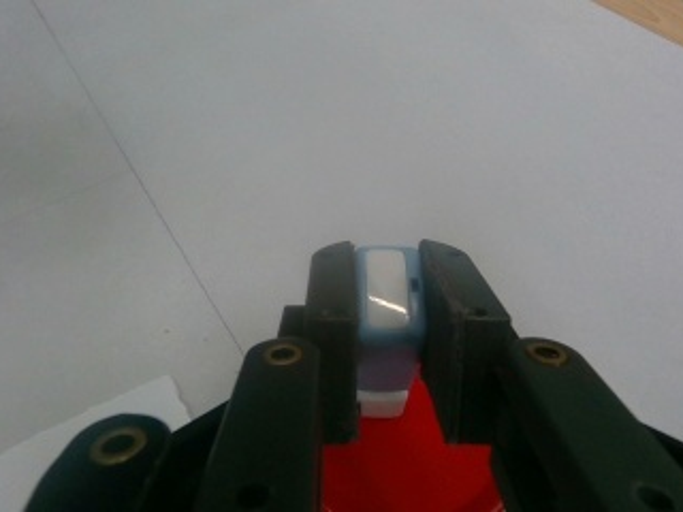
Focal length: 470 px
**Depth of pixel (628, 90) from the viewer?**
Pixel (628, 90) appears at a camera distance of 9.5 in.

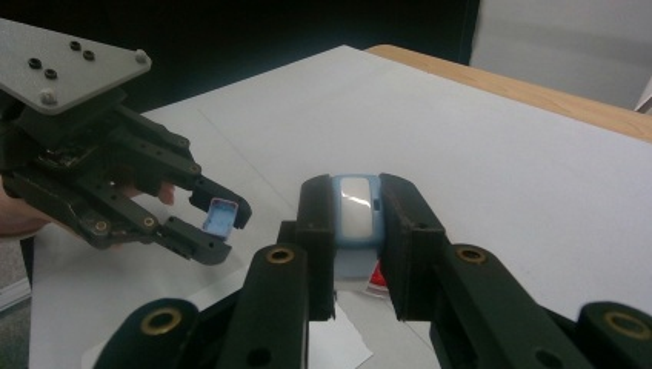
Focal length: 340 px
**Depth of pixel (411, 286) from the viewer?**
Pixel (411, 286) appears at a camera distance of 3.0 in.

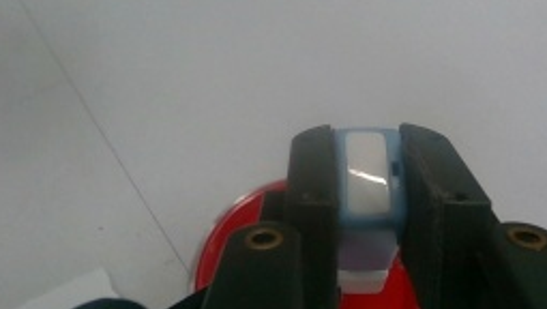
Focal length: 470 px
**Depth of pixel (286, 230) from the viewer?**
Pixel (286, 230) appears at a camera distance of 2.9 in.

